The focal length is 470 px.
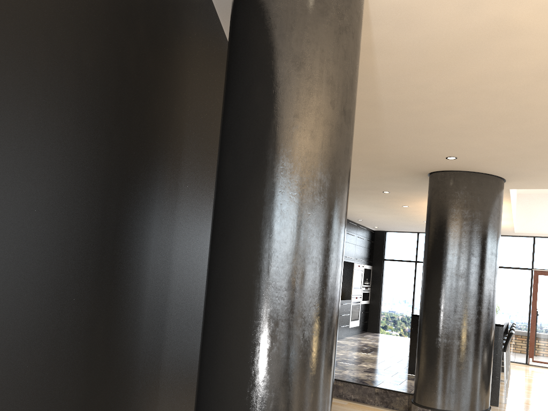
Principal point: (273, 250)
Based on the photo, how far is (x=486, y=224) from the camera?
5.03 meters

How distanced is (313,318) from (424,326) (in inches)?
146

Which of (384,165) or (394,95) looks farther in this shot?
(384,165)

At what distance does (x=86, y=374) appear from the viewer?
1267 mm

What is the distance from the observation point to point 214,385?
1730 millimetres

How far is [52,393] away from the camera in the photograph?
111cm

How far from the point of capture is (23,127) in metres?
0.92

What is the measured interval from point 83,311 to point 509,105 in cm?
303

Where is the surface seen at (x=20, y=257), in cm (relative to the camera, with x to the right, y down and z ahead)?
(-51, 1, 95)

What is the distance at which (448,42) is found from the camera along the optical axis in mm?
2400

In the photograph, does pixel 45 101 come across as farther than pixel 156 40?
No

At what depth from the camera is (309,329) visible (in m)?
1.71

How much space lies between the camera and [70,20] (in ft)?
3.46

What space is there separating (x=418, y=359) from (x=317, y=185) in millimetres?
3938

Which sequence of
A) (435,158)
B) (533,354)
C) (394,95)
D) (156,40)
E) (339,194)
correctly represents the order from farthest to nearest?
(533,354)
(435,158)
(394,95)
(339,194)
(156,40)

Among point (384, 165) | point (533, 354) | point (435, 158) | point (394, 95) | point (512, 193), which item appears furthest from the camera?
point (533, 354)

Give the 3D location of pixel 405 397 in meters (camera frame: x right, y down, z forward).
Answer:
(1.54, 1.72, 5.53)

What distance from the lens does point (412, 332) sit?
6.72 m

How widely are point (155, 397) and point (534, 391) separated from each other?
7276 mm

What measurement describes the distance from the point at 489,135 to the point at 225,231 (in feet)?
9.50

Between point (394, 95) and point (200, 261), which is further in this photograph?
point (394, 95)

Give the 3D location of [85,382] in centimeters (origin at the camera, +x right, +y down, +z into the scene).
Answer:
(-50, 35, 127)

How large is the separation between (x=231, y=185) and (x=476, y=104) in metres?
2.19
